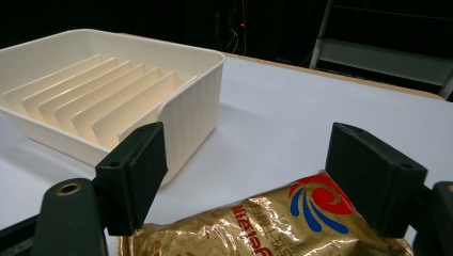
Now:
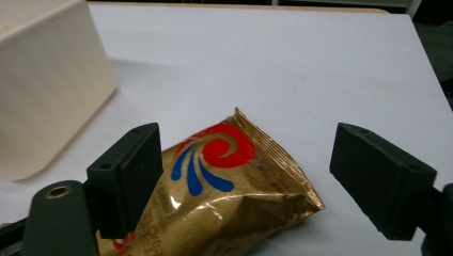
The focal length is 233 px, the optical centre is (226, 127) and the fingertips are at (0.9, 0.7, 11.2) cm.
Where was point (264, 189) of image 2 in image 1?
[372, 237]
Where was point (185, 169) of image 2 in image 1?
[301, 208]
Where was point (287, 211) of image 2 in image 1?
out of view
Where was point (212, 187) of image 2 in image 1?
[329, 227]
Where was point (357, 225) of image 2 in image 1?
out of view
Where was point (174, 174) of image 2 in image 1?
[293, 210]
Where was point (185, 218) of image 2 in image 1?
[314, 249]
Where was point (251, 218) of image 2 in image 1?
out of view
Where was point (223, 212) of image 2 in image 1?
[344, 250]
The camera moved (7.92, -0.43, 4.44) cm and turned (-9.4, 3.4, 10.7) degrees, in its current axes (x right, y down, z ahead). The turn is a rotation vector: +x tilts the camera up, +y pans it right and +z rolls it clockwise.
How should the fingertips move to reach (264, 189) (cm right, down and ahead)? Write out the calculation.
Match in image 1: (372, 237)
Lens distortion: small
With the camera's turn undone = (372, 237) rotated by (9.4, -3.4, -10.7) degrees = (360, 166)
Disparity in x = 360 − 264 = 96 px
Pixels from centre = 360 − 226 = 134 px
Depth = (focal length × move right − pixels from centre × move ahead) / disparity = (233 × 7.92 − 134 × 4.44) / 96 = (1845.36 − 594.96) / 96 = 1250.4 / 96 = 13.0 cm
Right of the camera = (x − centre x) × depth / focal length = (264 − 226) × 13.0 / 233 = 2.1 cm
Down from the camera = (y − centre y) × depth / focal length = (189 − 127) × 13.0 / 233 = 3.5 cm
Offset = (right, down, depth) − fingertips = (2.1, 3.5, 13.0) − (0.9, 0.7, 11.2) = (1.2, 2.8, 1.8) cm
If I closed now, would that point be between the fingertips? no
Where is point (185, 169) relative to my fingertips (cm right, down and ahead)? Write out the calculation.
Match in image 1: (301, 208)
Lens distortion: small
With the camera's turn undone = (301, 208) rotated by (9.4, -3.4, -10.7) degrees = (293, 153)
Disparity in x = 293 − 185 = 108 px
Pixels from centre = 293 − 226 = 67 px
Depth = (focal length × move right − pixels from centre × move ahead) / disparity = (233 × 7.92 − 67 × 4.44) / 108 = (1845.36 − 297.48) / 108 = 1547.88 / 108 = 14.3 cm
Right of the camera = (x − centre x) × depth / focal length = (185 − 226) × 14.3 / 233 = -2.5 cm
Down from the camera = (y − centre y) × depth / focal length = (169 − 127) × 14.3 / 233 = 2.6 cm
Offset = (right, down, depth) − fingertips = (-2.5, 2.6, 14.3) − (0.9, 0.7, 11.2) = (-3.4, 1.9, 3.1) cm
If I closed now, would that point be between the fingertips? no
